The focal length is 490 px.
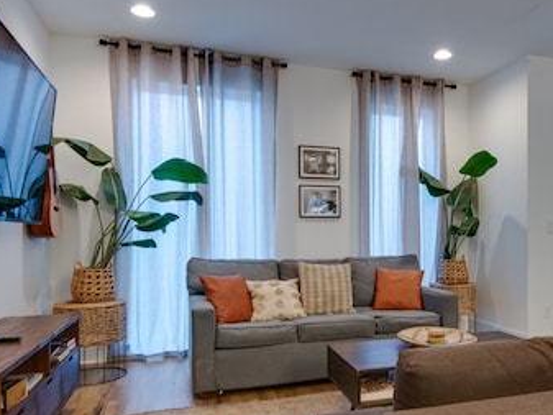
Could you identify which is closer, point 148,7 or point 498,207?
point 148,7

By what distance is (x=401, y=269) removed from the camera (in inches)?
168

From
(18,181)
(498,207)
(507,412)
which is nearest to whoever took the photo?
(507,412)

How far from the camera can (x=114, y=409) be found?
10.9 ft

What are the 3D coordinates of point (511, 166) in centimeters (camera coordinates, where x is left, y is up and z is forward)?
(-230, 41, 447)

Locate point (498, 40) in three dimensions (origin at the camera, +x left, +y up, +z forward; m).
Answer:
(-1.89, 1.43, 3.97)

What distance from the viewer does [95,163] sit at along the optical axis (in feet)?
13.1

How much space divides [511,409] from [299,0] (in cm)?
320

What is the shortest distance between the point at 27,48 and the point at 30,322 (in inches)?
77.5

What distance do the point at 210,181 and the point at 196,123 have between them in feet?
1.70

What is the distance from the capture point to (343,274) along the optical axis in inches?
161

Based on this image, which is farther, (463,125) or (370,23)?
(463,125)

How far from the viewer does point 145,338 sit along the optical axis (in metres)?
4.53

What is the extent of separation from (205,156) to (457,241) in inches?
104

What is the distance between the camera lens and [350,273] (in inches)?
164

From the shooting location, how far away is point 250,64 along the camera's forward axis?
4768mm

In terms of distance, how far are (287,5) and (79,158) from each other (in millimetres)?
2193

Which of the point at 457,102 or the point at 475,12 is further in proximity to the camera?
the point at 457,102

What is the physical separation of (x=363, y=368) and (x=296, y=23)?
2725mm

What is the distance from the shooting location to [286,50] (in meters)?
4.56

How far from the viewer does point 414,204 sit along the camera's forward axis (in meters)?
4.90

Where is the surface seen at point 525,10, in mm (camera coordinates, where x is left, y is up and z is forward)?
(-1843, 1460, 3408)

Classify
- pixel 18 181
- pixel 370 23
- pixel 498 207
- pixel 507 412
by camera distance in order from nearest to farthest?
pixel 507 412 < pixel 18 181 < pixel 370 23 < pixel 498 207
